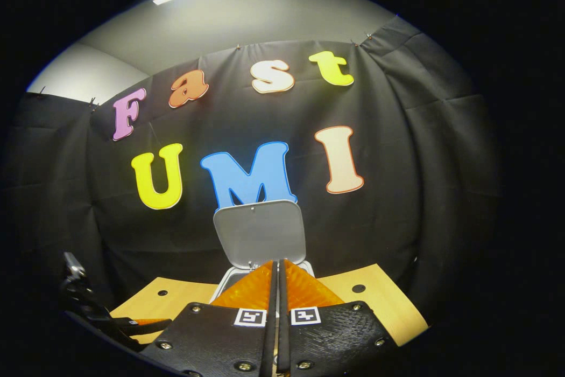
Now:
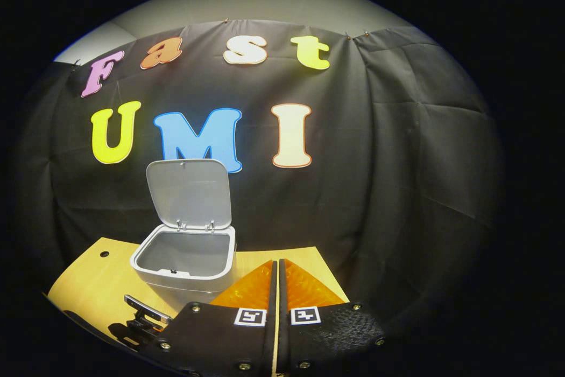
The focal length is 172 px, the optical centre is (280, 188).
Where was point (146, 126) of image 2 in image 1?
[193, 169]
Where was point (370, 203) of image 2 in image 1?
[424, 211]
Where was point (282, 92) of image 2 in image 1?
[320, 116]
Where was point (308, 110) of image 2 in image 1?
[349, 131]
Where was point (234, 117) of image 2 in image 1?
[281, 150]
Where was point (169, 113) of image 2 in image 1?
[214, 154]
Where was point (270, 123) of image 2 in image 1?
[317, 150]
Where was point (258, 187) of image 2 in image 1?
[318, 215]
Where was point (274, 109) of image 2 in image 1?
[318, 136]
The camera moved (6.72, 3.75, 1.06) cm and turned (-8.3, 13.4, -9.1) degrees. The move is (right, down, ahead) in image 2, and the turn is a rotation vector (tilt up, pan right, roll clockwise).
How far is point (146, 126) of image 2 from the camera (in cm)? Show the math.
Match in image 1: (193, 169)
Lens distortion: too large to triangulate
Depth by eye ~ 49.7 cm
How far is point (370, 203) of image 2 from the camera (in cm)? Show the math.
Match in image 1: (424, 211)
Lens distortion: too large to triangulate
Depth by eye ~ 71.2 cm
